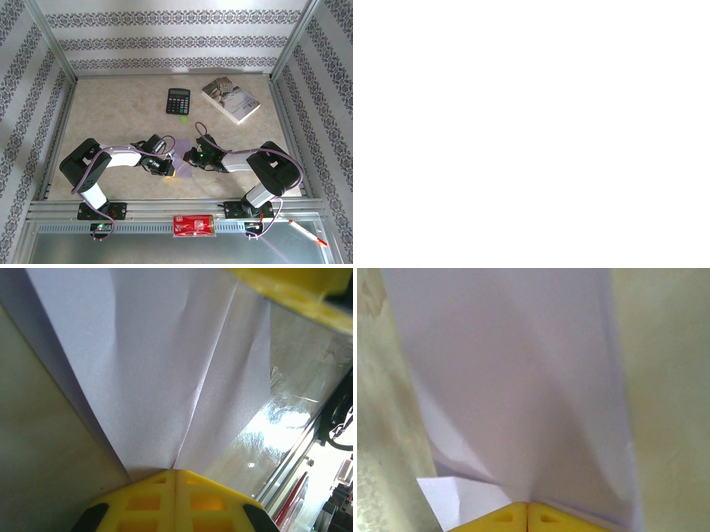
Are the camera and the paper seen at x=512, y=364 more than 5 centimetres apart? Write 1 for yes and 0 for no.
1
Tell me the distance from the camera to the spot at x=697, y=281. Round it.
I'd say 5 centimetres.
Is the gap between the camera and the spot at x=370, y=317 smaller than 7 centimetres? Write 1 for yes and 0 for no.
0
